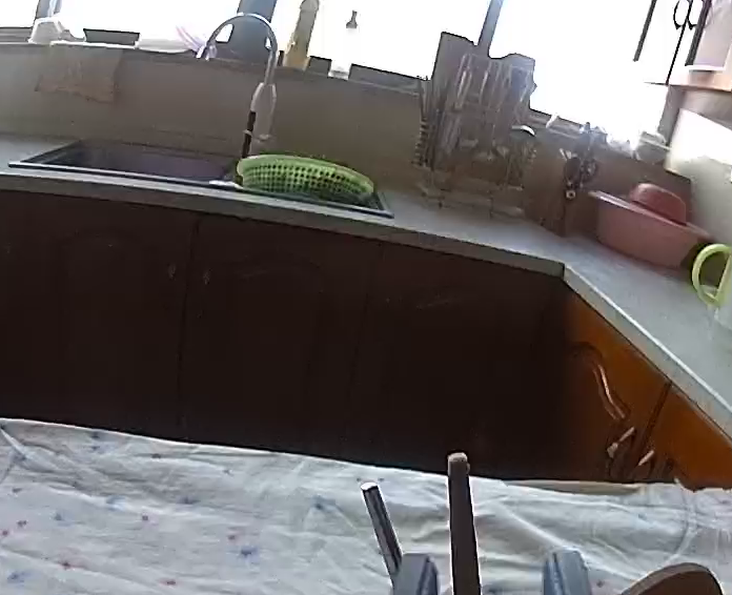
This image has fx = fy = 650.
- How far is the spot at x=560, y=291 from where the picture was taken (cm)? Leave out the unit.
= 124.5
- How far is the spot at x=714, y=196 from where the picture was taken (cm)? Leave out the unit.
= 163.9
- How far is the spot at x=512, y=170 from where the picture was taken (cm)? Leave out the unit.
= 156.6
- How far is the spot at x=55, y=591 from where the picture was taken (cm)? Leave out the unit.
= 32.7
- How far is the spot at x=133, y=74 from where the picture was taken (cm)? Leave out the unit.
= 157.0
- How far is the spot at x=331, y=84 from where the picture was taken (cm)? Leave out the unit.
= 162.9
